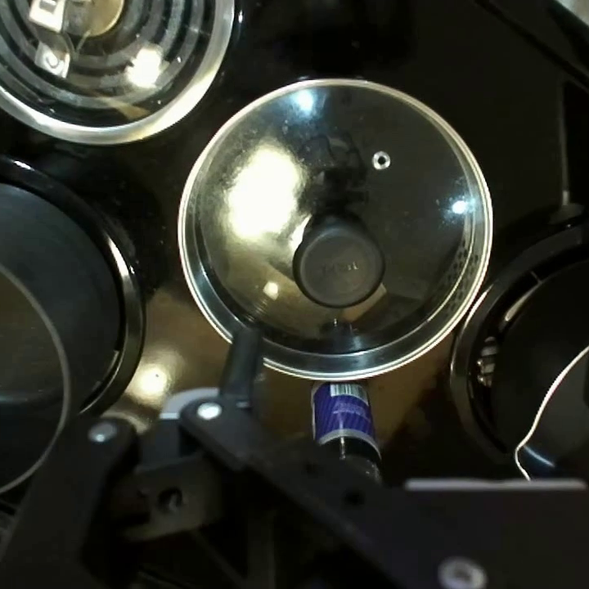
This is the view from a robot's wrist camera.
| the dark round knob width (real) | 5 centimetres |
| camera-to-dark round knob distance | 34 centimetres |
